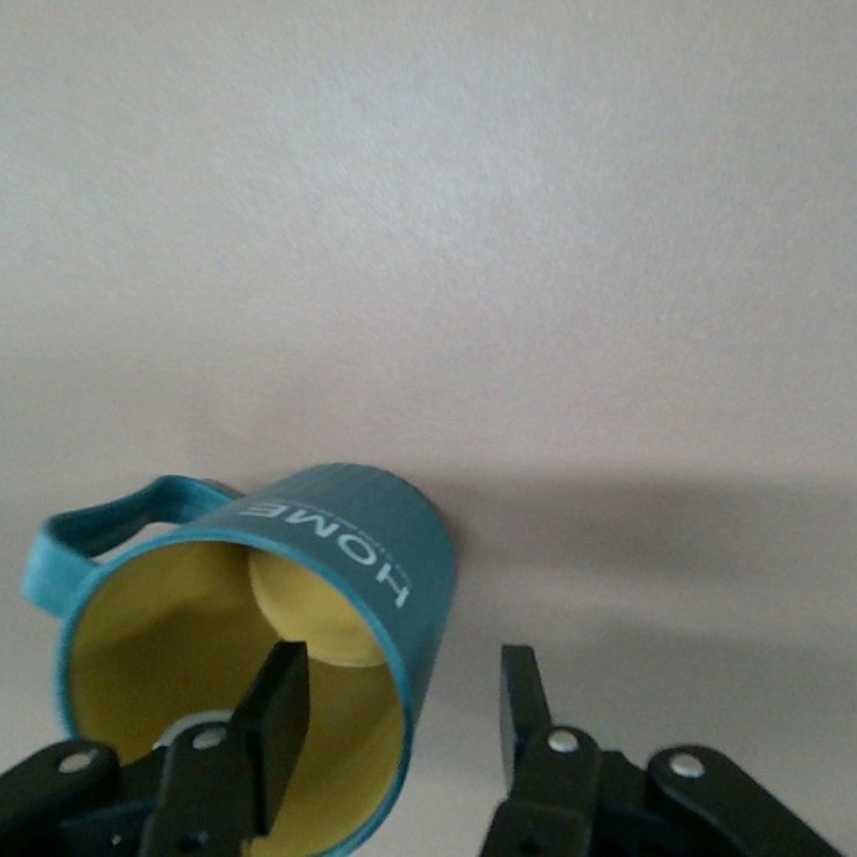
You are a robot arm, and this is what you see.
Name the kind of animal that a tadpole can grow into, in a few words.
A frog or toad
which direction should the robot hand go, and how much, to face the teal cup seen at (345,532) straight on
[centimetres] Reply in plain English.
Aiming the tool tip at the teal cup seen at (345,532) without moving forward requires 1.5cm to the left and 3.5cm up.
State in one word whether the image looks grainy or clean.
Grainy
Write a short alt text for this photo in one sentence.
A mug lies on its side on a pale surface, with one black gripper finger reaching into its opening.
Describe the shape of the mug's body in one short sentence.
The mug's body is a cylinder with one open end.
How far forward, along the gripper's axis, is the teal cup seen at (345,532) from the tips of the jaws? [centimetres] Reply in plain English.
To be level with the teal cup seen at (345,532), the gripper must still advance 0.7cm.
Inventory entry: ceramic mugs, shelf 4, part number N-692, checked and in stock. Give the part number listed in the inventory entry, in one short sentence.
The part number listed is N-692.
